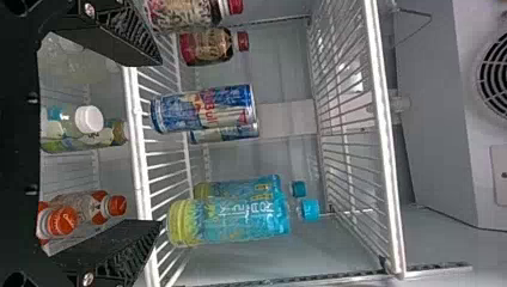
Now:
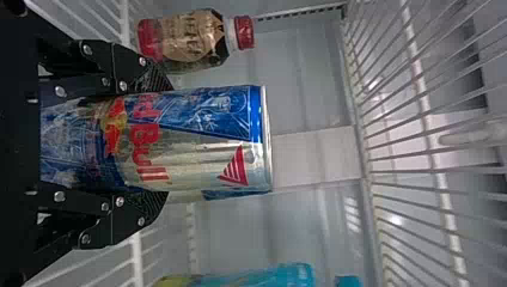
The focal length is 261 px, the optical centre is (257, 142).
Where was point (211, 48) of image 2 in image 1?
[223, 52]
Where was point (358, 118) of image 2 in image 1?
[315, 95]
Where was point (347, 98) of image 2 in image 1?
[310, 80]
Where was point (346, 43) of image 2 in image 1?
[310, 42]
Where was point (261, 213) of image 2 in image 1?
[252, 155]
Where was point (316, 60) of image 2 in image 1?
[290, 52]
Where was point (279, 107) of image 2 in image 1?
[264, 84]
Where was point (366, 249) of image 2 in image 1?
[318, 177]
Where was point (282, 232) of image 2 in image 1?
[265, 167]
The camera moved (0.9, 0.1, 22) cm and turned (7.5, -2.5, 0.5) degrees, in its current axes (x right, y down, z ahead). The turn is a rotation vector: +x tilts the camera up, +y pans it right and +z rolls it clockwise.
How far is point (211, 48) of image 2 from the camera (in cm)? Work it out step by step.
Match in image 1: (223, 52)
Lens distortion: small
With the camera's turn undone = (223, 52) rotated by (-7.5, 2.5, -0.5) degrees = (235, 89)
Shift in y = 89 - 48 = 41 px
Pixels from centre = 89 - 142 = -53 px
Depth = (focal length * move down - pixels from centre * move ahead) / shift = (261 * 0.1 - (-53) * 22) / 41 = (26.1 - (-1166)) / 41 = 1192.1 / 41 = 29.1 cm
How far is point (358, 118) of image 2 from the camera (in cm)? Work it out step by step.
Match in image 1: (315, 95)
Lens distortion: small
With the camera's turn undone = (315, 95) rotated by (-7.5, 2.5, -0.5) degrees = (326, 129)
Shift in x = 326 - 358 = -32 px
Pixels from centre = 326 - 257 = 69 px
Depth = (focal length * move right - pixels from centre * move ahead) / shift = (261 * 0.9 - 69 * 22) / (-32) = (234.9 - 1518) / (-32) = -1283.1 / (-32) = 40.1 cm
